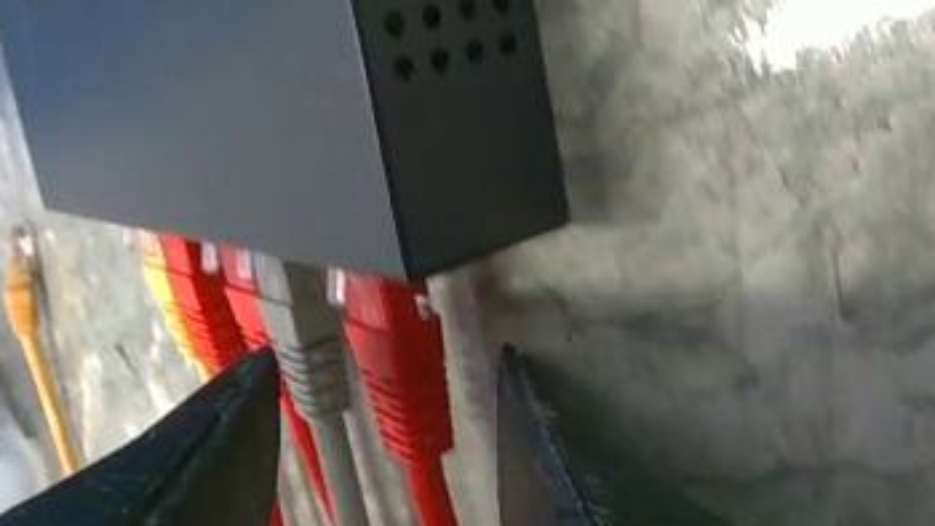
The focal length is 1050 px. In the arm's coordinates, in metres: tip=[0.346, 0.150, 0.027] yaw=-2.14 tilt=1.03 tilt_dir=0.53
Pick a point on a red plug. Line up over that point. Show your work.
Red plug: at (402, 377)
Spot straight below the gripper: (396, 377)
Offset right in the picture ≈ 0.001 m
Offset up in the picture ≈ 0.001 m
Picture right, in the arm's axes = (cos(yaw), sin(yaw)) = (cos(-2.14), sin(-2.14)) = (-0.539, -0.842)
Picture up, in the arm's axes = (-sin(yaw), cos(yaw)) = (0.842, -0.539)
Move = offset right · picture right + offset up · picture up = 0.001 · (-0.539, -0.842) + 0.001 · (0.842, -0.539) = (0.000, -0.001) m
Goal = tip + move = (0.346, 0.150) + (0.000, -0.001) = (0.346, 0.149) m
Distance to move = √(0.000² + (-0.001)²) = 0.001 m
Already lined up (within 0.02 m)? 0.001 < 0.02, so yes
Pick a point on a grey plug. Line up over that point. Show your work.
Grey plug: at (319, 377)
Spot straight below the gripper: (396, 377)
Offset right in the picture ≈ -0.026 m
Offset up in the picture ≈ -0.014 m
Picture right, in the arm's axes = (cos(yaw), sin(yaw)) = (cos(-2.14), sin(-2.14)) = (-0.539, -0.842)
Picture up, in the arm's axes = (-sin(yaw), cos(yaw)) = (0.842, -0.539)
Move = offset right · picture right + offset up · picture up = -0.026 · (-0.539, -0.842) + (-0.014) · (0.842, -0.539) = (0.002, 0.029) m
Goal = tip + move = (0.346, 0.150) + (0.002, 0.029) = (0.348, 0.179) m
Distance to move = √(0.002² + 0.029²) = 0.029 m
Already lined up (within 0.02 m)? 0.029 ≥ 0.02, so no
